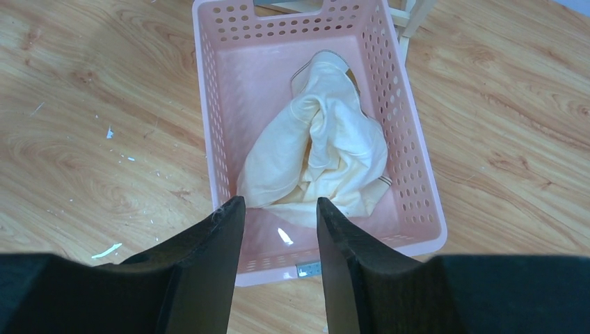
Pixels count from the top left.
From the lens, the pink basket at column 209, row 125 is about 0.286 m away.
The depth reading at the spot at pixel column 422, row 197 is 0.300 m.
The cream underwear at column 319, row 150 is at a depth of 0.259 m.
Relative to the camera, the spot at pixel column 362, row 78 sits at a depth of 0.394 m.
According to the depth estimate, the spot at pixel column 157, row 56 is 0.384 m from the camera.
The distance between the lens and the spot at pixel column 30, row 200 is 0.336 m.
